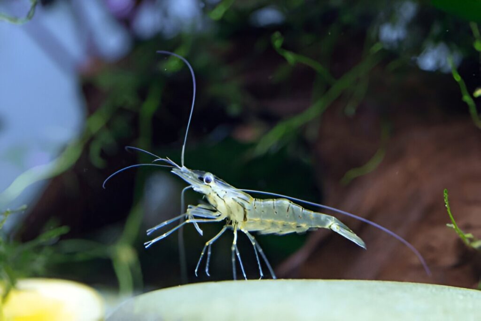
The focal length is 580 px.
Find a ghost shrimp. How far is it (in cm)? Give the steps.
Pixel: (247, 209)
Edge pixels: (113, 174), (428, 270)
Size in the image = sqrt((428 - 113)^2 + (270 - 174)^2) = 329 px
Actual size ≈ 5.9 cm
Distance from the camera = focal length * actual size / size in the image = 580 * 5.9 / 329 = 10.4 cm
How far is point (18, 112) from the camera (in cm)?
14.6
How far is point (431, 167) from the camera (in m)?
0.123
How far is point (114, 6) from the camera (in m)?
0.151
